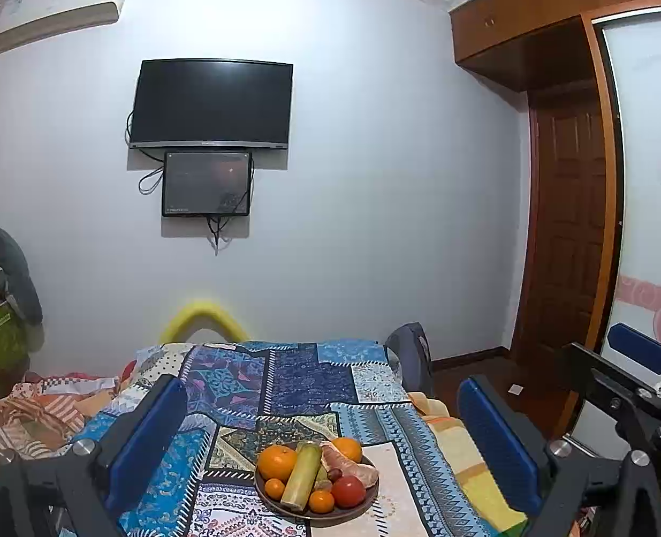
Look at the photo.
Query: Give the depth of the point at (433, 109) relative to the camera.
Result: 1.73 meters
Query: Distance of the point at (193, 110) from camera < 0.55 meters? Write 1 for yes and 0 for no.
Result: 0
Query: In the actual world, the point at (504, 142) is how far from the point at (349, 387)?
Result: 2.07 meters
